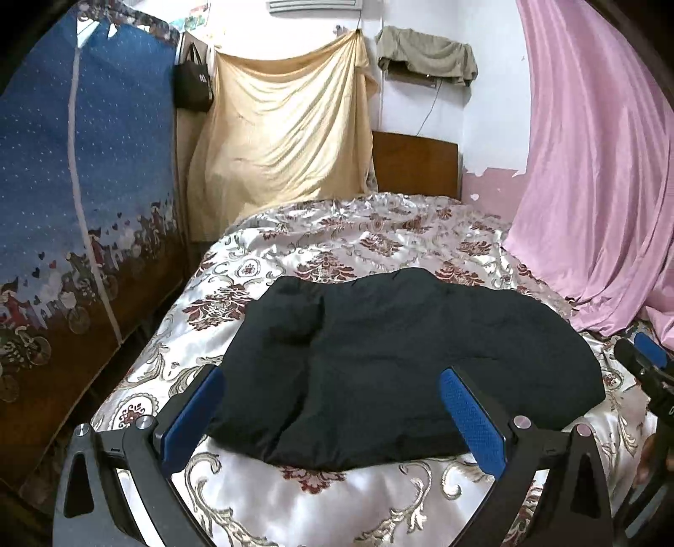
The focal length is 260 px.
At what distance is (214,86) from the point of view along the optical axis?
1104 millimetres

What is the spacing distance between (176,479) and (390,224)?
106.5 centimetres

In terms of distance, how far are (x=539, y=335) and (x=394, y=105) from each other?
198.5cm

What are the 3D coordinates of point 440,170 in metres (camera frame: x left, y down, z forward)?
(-0.836, -0.955, 1.726)

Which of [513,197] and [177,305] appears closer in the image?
[177,305]

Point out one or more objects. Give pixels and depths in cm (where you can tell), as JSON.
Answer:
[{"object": "wooden headboard", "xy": [415, 168], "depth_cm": 172.3}, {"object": "pink curtain", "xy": [598, 168]}, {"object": "blue printed wardrobe", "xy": [80, 189]}, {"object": "flowered bedspread", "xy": [358, 240], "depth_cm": 89.9}, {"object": "beige cloth", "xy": [287, 139], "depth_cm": 134.5}, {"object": "black garment", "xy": [392, 362], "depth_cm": 24.4}]

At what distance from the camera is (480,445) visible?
0.223ft

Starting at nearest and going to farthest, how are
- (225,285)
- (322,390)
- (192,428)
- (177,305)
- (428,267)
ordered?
(192,428)
(322,390)
(177,305)
(225,285)
(428,267)

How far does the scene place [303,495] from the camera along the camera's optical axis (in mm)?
155

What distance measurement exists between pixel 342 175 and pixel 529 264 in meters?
1.242

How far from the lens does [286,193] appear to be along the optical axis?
1322 millimetres

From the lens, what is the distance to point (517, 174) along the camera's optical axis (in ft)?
3.642

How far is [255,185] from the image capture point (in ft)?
4.190

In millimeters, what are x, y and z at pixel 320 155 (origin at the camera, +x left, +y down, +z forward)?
(75, -822, 1392)

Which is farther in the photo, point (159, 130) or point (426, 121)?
point (426, 121)

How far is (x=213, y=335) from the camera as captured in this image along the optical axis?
1.183 feet

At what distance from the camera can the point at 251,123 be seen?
1.314 m

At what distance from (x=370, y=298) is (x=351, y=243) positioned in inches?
22.69
